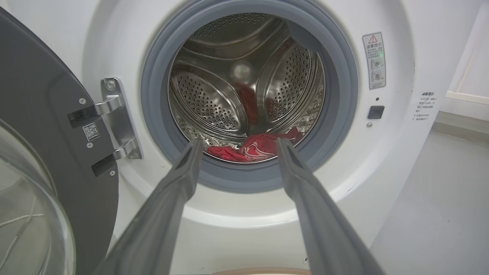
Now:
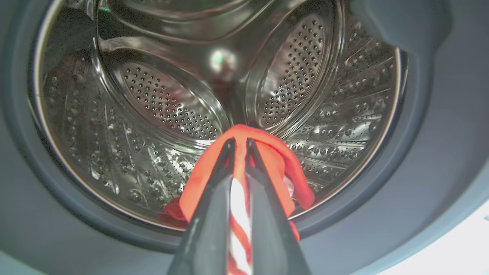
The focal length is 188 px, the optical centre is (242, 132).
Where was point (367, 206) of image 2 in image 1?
[315, 130]
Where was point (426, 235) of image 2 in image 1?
[334, 128]
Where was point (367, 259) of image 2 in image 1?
[314, 153]
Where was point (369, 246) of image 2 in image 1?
[315, 147]
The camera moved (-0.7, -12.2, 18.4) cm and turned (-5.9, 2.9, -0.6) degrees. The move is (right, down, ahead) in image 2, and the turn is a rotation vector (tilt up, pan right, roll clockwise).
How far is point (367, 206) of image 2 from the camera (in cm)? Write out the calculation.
In image 1: (315, 130)
Lens distortion: small
Without the rotation = (315, 130) rotated by (5.9, -2.9, 0.6) degrees = (305, 111)
Parallax in y = 111 - 206 = -95 px
Pixels from centre = 111 - 132 = -21 px
Depth = (focal length * move down - pixels from centre * move ahead) / parallax = (188 * (-12.2) - (-21) * 18.4) / (-95) = (-2293.6 - (-386.4)) / (-95) = -1907.2 / (-95) = 20.1 cm
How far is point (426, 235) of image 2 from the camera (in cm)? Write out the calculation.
In image 1: (334, 128)
Lens distortion: too large to triangulate
Depth by eye ≈ 14.1 cm
